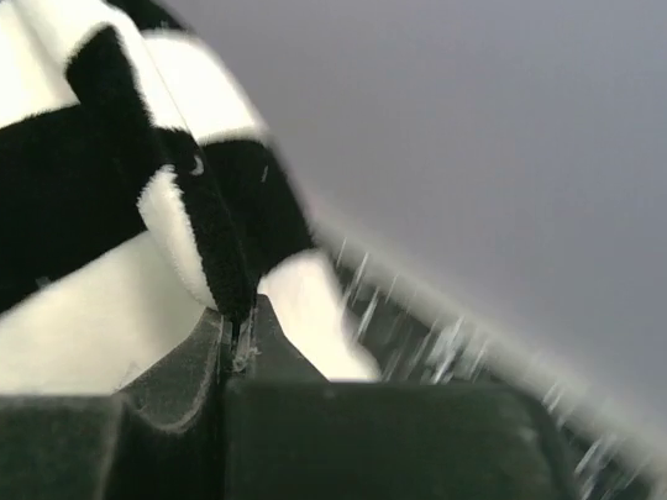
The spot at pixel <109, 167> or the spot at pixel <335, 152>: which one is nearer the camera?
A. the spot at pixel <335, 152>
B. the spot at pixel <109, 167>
B

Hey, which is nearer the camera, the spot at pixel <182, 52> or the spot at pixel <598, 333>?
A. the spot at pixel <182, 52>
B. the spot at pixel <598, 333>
A

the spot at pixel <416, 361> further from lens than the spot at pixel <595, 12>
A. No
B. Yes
B

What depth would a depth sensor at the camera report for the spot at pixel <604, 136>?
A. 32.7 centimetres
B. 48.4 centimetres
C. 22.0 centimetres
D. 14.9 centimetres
B

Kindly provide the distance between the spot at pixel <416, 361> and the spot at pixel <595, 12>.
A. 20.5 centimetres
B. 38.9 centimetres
B

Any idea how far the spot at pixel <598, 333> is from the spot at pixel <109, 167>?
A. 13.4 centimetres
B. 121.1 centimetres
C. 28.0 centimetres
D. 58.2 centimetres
D

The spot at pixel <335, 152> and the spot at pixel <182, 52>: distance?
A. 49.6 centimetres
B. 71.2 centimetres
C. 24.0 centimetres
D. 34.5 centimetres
A

